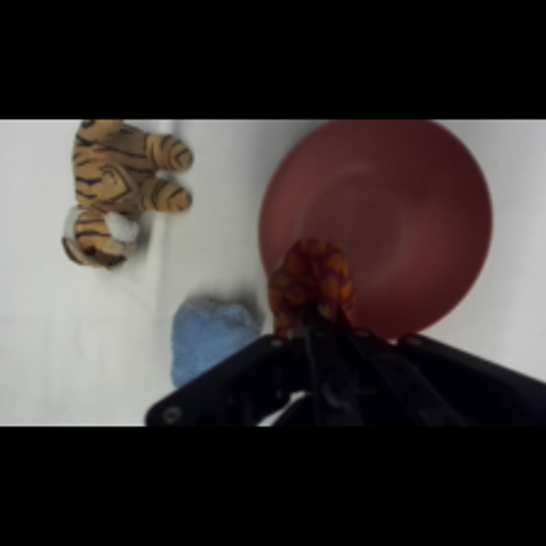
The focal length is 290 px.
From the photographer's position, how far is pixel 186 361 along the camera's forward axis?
0.25 meters

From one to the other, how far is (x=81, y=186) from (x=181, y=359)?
16.2 centimetres

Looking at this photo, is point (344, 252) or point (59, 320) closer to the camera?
point (344, 252)

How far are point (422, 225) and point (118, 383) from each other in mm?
341

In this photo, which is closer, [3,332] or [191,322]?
[191,322]

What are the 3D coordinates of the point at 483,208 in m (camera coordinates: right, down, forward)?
(0.152, -0.050, 0.214)

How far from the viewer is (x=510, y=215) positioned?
27.3 cm

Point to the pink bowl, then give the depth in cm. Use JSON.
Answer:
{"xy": [403, 208], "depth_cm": 26.5}

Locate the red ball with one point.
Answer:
[313, 283]

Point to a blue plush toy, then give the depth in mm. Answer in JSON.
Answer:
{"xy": [213, 340], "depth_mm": 243}

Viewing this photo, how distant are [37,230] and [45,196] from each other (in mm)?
35

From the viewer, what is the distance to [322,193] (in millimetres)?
269

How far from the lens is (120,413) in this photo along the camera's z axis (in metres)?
0.32

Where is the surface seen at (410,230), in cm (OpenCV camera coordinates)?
(12.3, -4.2, 26.5)

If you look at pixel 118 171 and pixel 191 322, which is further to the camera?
pixel 191 322

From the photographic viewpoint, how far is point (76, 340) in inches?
12.13

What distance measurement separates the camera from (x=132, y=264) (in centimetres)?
29.4

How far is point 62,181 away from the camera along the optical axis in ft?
0.94

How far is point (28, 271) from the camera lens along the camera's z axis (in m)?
0.30

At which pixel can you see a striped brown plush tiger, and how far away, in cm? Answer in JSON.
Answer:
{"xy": [120, 184], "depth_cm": 21.3}

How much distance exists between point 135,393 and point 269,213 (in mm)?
241
